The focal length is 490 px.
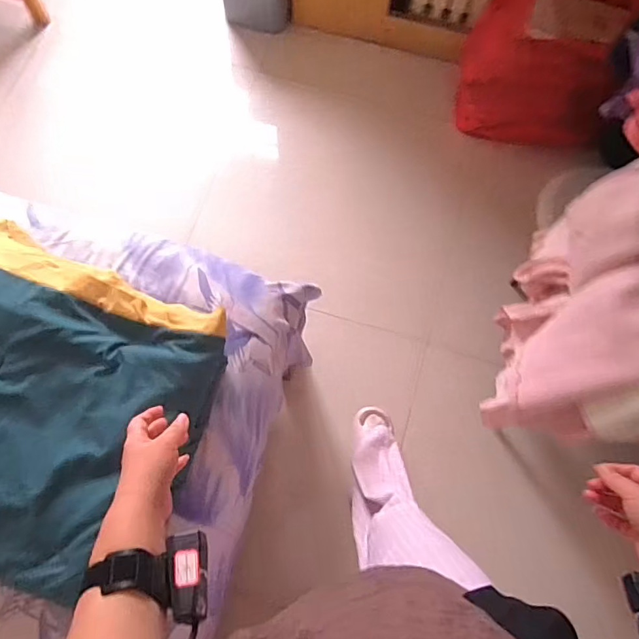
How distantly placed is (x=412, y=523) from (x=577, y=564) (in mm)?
748

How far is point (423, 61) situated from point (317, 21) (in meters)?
0.406

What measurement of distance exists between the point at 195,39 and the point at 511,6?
1.333 meters

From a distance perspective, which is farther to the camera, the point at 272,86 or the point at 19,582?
the point at 272,86

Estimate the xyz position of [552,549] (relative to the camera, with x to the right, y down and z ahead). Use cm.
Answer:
(61.2, 61.8, 129.6)

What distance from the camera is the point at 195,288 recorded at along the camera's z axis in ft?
2.968

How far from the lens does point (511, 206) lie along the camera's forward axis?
174.9cm

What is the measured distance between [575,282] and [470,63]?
3.219 ft

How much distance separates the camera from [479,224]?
1.838 metres

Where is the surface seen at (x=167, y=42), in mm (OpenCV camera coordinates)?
(-649, -1149, 2076)

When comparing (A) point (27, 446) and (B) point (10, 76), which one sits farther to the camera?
(B) point (10, 76)

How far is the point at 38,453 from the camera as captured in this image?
2.256ft

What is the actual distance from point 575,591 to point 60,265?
1.410 metres

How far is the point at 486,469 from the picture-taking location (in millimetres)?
1411

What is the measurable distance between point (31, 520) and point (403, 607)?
21.77 inches

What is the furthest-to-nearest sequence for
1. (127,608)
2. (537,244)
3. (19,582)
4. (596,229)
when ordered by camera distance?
1. (537,244)
2. (596,229)
3. (19,582)
4. (127,608)

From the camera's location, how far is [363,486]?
1058mm

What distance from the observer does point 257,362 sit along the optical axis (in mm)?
898

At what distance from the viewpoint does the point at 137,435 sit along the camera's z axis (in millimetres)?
513

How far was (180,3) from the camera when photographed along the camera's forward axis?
2.150 m

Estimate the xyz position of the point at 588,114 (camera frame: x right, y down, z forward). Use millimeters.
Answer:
(779, -590, 1499)

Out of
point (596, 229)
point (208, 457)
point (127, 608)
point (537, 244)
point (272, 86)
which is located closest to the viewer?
point (127, 608)

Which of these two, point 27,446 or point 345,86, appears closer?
point 27,446
